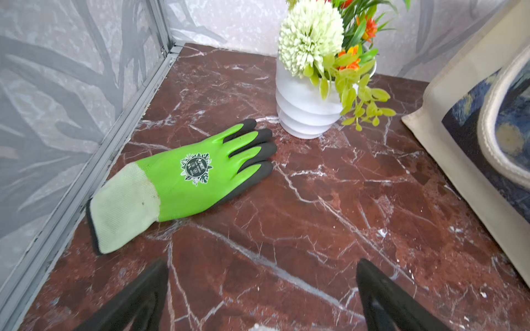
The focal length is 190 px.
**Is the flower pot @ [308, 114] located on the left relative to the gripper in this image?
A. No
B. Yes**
A

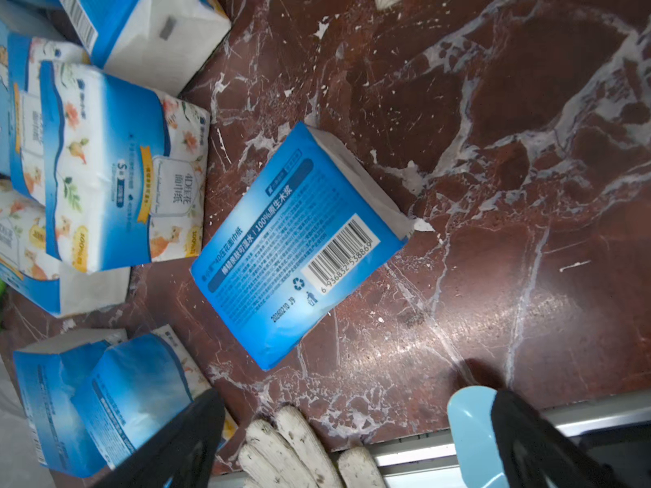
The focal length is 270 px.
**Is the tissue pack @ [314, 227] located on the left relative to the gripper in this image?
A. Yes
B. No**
A

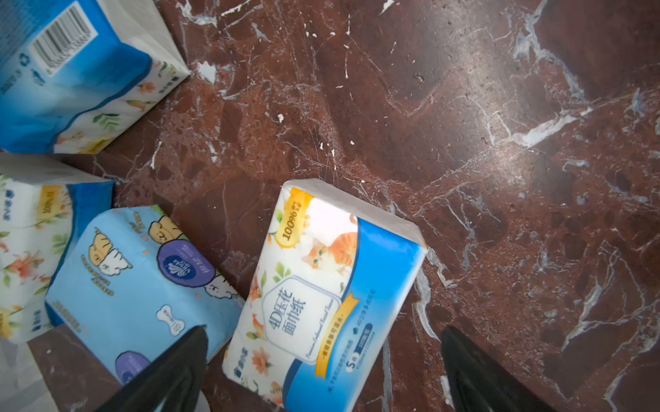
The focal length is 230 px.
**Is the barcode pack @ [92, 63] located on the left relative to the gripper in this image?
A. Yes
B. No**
A

